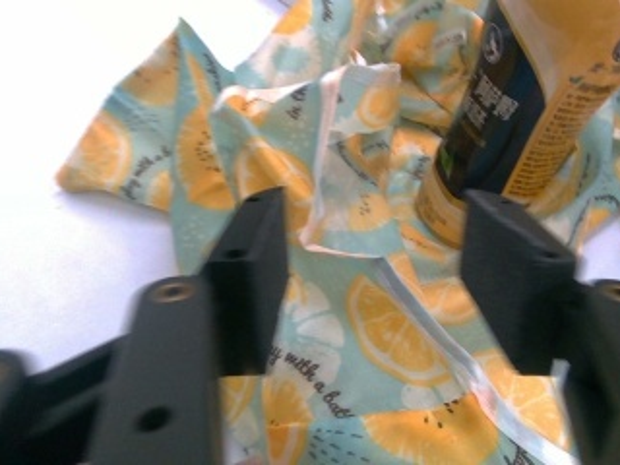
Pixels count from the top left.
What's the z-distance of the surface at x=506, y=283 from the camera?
It's 8.8 cm away.
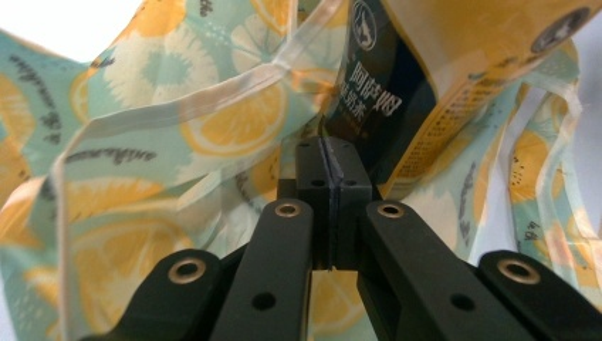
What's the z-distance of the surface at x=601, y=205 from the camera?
It's 18.3 cm away.
